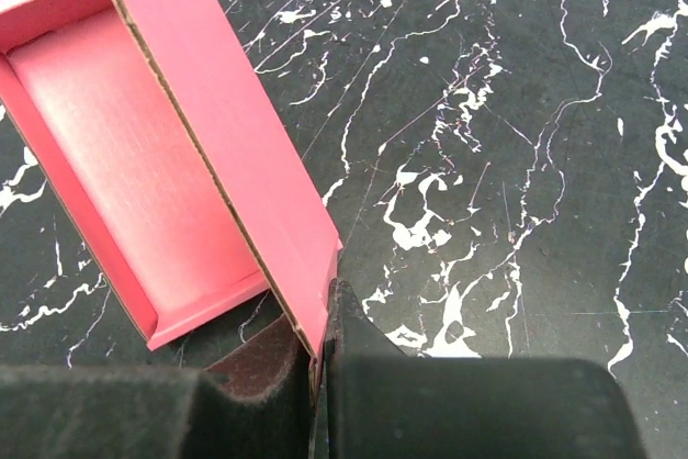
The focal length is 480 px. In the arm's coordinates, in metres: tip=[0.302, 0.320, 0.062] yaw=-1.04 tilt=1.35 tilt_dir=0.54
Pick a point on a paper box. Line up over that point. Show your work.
Paper box: pixel (108, 54)
Where the gripper would land: (337, 333)
Offset right in the image ~ -0.081 m
Offset up in the image ~ 0.089 m
Image right, in the arm's axes = (cos(yaw), sin(yaw)) = (cos(-1.04), sin(-1.04)) = (0.506, -0.862)
Image up, in the arm's axes = (-sin(yaw), cos(yaw)) = (0.862, 0.506)
Move = offset right * image right + offset up * image up = -0.081 * (0.506, -0.862) + 0.089 * (0.862, 0.506) = (0.036, 0.115) m
Goal = tip + move = (0.302, 0.320) + (0.036, 0.115) = (0.338, 0.435) m
Length of the move = sqrt(0.036**2 + 0.115**2) = 0.121 m
Lined up to begin with (within 0.02 m)? 0.121 >= 0.02, so no
